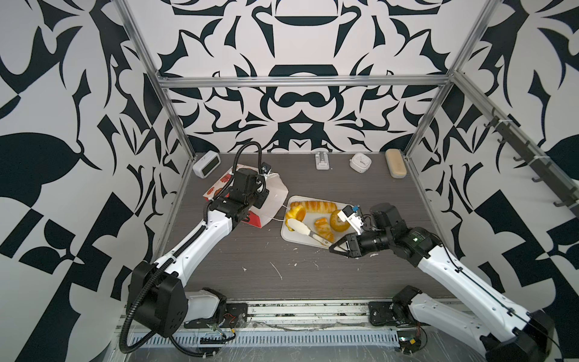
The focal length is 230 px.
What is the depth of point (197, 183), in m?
1.110
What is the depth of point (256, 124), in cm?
113.1
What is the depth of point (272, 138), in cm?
120.3
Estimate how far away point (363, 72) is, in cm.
93.6
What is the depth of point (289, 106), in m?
1.067
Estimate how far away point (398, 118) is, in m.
1.123
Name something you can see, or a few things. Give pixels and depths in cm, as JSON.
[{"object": "beige glasses case", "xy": [397, 167], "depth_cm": 112.5}, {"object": "small circuit board", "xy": [409, 339], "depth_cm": 71.4}, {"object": "white digital clock", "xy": [205, 166], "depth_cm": 108.9}, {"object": "small white alarm clock", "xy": [360, 162], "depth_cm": 115.0}]
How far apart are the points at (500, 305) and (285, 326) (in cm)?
57.1
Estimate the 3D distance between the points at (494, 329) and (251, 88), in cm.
103.8
